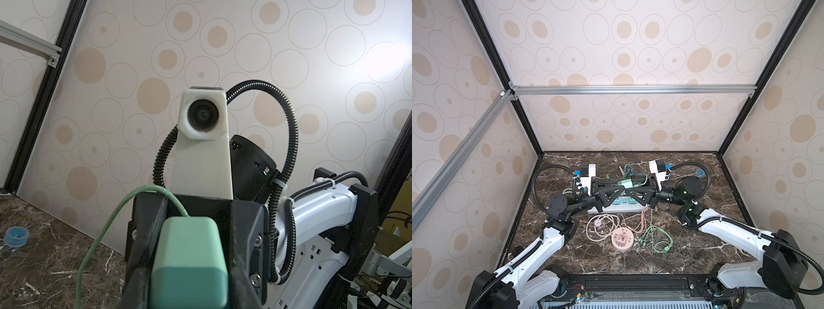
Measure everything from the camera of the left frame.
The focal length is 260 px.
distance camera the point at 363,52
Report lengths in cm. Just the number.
72.7

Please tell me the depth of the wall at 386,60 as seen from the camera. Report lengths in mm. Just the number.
727

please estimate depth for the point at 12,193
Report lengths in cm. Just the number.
77.6

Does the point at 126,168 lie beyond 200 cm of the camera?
Nope.

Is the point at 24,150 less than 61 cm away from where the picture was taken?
Nope.

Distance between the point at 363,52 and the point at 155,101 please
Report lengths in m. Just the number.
0.602

